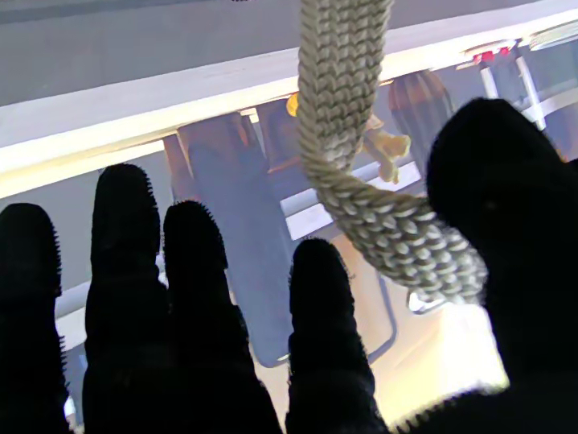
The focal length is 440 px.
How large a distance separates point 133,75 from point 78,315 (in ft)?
0.715

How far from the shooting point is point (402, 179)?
601mm

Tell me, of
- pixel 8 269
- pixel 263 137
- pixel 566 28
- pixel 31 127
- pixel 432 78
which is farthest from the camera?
pixel 566 28

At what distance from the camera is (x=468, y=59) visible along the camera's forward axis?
0.719 metres

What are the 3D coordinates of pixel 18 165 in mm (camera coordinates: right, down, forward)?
(-216, -41, 318)

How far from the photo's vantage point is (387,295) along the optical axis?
58.4 cm

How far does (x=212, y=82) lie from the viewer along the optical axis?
43.1cm

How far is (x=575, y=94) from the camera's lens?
0.915m

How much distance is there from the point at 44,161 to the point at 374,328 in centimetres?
42.4

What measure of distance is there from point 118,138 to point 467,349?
563mm

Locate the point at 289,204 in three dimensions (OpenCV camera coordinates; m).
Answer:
(-0.002, -0.014, 0.482)

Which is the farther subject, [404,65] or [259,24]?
[404,65]

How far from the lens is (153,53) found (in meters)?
0.395

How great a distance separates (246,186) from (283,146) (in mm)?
67

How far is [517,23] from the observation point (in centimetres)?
79.2

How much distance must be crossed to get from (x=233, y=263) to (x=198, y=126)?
5.50 inches

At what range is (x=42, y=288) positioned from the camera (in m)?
0.105

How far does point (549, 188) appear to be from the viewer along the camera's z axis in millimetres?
69

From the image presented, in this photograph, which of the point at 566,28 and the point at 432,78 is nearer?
the point at 432,78

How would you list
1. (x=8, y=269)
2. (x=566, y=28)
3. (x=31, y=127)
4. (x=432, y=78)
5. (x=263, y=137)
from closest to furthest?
(x=8, y=269) → (x=31, y=127) → (x=263, y=137) → (x=432, y=78) → (x=566, y=28)

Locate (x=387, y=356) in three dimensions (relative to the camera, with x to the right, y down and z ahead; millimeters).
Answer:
(116, 171, 582)

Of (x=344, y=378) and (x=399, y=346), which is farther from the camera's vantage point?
(x=399, y=346)

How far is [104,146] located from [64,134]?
3.5 centimetres
